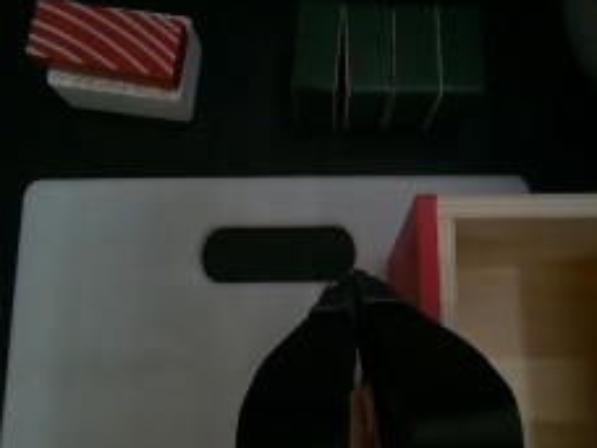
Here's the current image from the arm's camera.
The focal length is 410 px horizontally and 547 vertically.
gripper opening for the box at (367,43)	2.0cm
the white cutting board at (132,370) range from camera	20.2cm
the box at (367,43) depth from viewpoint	19.5cm
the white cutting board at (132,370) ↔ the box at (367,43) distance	16.7cm
